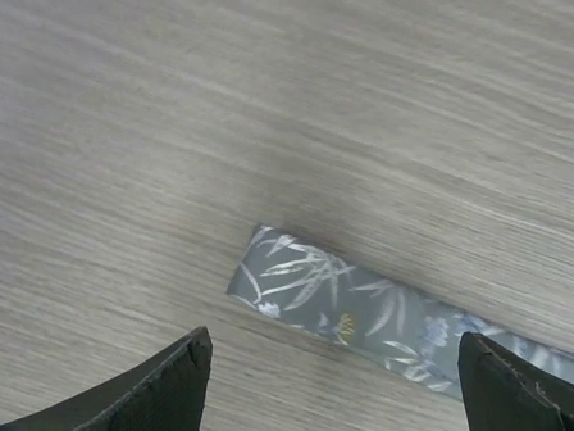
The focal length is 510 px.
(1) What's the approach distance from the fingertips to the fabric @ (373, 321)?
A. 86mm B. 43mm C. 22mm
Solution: B.
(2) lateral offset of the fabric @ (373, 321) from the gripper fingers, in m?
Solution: right: 0.013m
